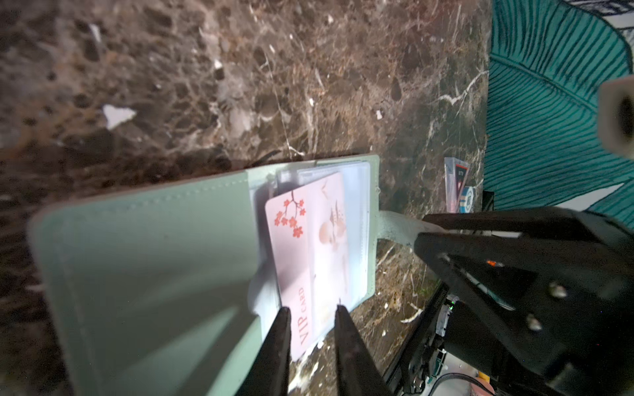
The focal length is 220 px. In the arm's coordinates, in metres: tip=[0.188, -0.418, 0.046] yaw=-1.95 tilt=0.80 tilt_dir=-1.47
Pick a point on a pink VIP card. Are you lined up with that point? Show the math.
Pink VIP card: at (308, 247)
Where the gripper would land if lowered straight down: (280, 298)
Error right in the image ≈ 0.018 m
Error up in the image ≈ 0.019 m
Image right, in the arm's axes = (cos(yaw), sin(yaw)) = (cos(-1.95), sin(-1.95)) = (-0.370, -0.929)
Image up, in the arm's axes = (-sin(yaw), cos(yaw)) = (0.929, -0.370)
Move = error right × image right + error up × image up = 0.018 × (-0.370, -0.929) + 0.019 × (0.929, -0.370) = (0.011, -0.024) m
Target = tip + move = (0.188, -0.418) + (0.011, -0.024) = (0.199, -0.442) m
Distance to move = √(0.011² + (-0.024)²) = 0.026 m
Lined up (within 0.02 m)? 0.026 ≥ 0.02, so no
